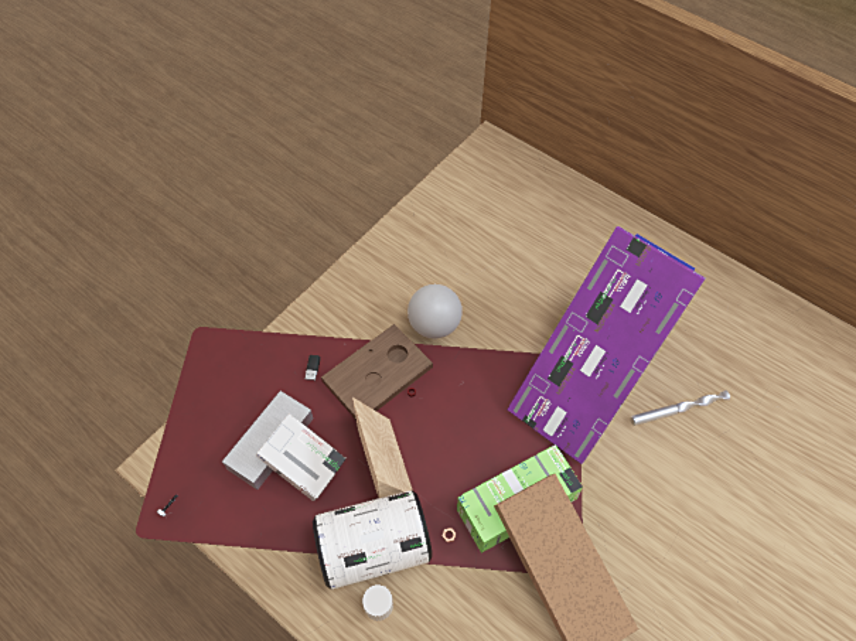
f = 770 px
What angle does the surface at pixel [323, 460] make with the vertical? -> 68 deg
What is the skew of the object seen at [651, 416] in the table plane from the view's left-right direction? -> 16 deg
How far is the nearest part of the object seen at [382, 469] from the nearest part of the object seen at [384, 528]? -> 0.2 inches
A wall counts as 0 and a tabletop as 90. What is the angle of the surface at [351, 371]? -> 90 deg
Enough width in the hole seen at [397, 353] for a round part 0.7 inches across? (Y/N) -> Y
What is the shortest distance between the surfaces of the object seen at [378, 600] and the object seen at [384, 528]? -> 0.3 inches
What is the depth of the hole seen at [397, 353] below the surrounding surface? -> 0.4 inches
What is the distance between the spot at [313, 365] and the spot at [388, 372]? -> 3.6 inches
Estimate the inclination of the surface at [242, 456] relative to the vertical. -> 90 deg
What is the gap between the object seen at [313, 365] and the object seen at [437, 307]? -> 4.6 inches
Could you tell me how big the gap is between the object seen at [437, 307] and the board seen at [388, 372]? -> 0.5 inches
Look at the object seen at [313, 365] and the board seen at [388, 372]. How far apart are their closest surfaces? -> 0.3 inches
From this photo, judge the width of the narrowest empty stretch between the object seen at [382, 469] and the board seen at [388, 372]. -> 0.2 inches
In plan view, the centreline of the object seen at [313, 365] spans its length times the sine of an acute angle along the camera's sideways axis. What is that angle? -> 5 deg
